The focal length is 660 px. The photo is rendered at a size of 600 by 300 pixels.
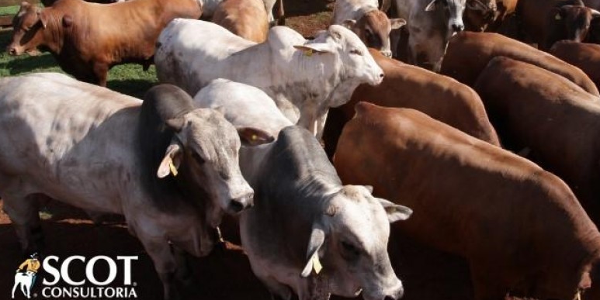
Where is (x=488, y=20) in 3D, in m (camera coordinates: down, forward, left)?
(-2.27, 11.51, -3.30)

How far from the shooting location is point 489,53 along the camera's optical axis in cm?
857

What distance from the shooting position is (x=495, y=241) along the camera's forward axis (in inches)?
208

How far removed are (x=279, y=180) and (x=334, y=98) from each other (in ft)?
8.86

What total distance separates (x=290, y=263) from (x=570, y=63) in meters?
5.55

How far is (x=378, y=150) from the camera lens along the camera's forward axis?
6087 millimetres

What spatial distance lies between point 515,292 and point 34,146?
451cm

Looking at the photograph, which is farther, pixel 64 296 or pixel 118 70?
pixel 118 70

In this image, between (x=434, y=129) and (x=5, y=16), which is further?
(x=5, y=16)

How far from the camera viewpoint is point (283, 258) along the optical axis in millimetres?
4971

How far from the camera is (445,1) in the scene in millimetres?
9815

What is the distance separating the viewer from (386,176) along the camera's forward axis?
19.8 feet

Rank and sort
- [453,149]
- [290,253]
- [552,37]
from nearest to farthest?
[290,253]
[453,149]
[552,37]

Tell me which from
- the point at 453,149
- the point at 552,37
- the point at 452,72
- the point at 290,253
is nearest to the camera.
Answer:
the point at 290,253

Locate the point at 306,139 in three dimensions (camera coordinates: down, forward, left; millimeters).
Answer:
(-84, 5113, -54)

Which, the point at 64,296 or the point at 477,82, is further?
the point at 477,82

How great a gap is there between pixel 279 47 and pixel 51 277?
3323 mm

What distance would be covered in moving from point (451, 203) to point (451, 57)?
375cm

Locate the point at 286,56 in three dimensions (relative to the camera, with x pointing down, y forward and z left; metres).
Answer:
(-1.04, 7.26, 0.15)

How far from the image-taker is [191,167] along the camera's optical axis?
4.93m

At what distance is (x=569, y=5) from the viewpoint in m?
10.6

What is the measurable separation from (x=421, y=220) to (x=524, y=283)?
1011 mm

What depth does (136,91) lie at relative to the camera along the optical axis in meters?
10.6
